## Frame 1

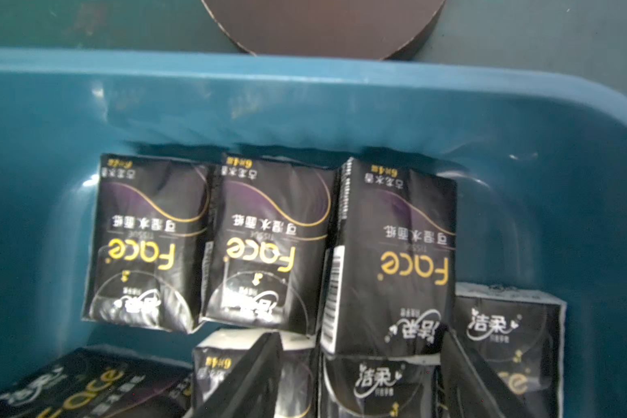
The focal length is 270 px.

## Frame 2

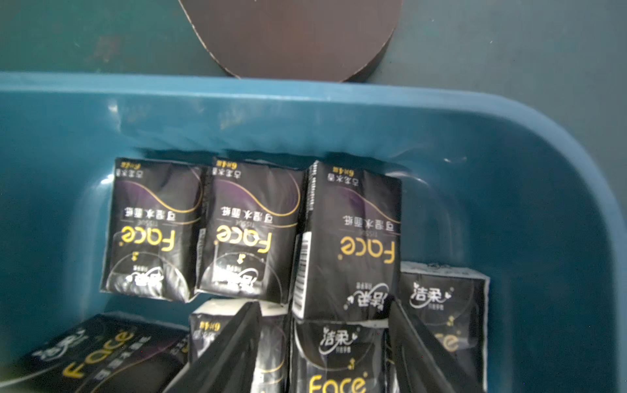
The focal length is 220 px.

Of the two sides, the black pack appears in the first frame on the left.
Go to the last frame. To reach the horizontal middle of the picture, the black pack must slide right.
